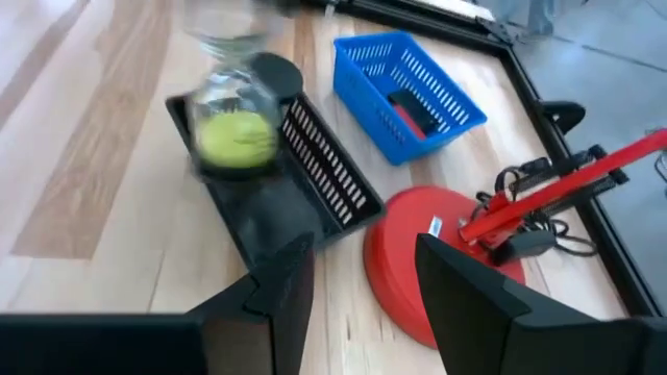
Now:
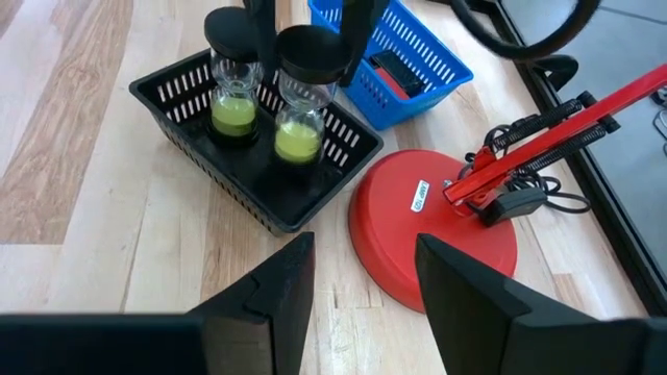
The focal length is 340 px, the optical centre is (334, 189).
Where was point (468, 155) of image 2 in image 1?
[479, 194]
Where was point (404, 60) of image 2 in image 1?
[420, 100]
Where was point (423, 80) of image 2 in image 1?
[438, 119]
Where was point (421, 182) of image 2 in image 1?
[435, 218]
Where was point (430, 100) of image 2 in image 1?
[445, 139]
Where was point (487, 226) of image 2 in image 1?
[497, 265]
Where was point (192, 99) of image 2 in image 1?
hidden
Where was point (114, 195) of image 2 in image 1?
[142, 215]
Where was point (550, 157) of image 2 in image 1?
[562, 205]
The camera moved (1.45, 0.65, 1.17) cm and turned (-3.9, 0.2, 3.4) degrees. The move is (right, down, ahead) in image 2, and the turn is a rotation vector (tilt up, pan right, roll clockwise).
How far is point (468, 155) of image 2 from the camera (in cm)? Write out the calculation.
In image 1: (479, 194)
Lens distortion: small
Corrected for the turn = (479, 194) rotated by (3.9, -0.2, -3.4) degrees = (477, 162)
Shift in x = 477 − 468 = 9 px, too small to triangulate
Depth by eye ≈ 34.9 cm
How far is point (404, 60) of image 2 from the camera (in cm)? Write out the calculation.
In image 1: (420, 100)
Lens distortion: small
Corrected for the turn = (420, 100) rotated by (3.9, -0.2, -3.4) degrees = (414, 70)
Shift in x = 414 − 404 = 10 px
Pixels from centre = 414 − 334 = 80 px
Depth = (focal length × move right − pixels from centre × move ahead) ÷ shift = (340 × 1.45 − 80 × 1.17) ÷ 10 = (493 − 93.6) ÷ 10 = 399.4 ÷ 10 = 39.9 cm
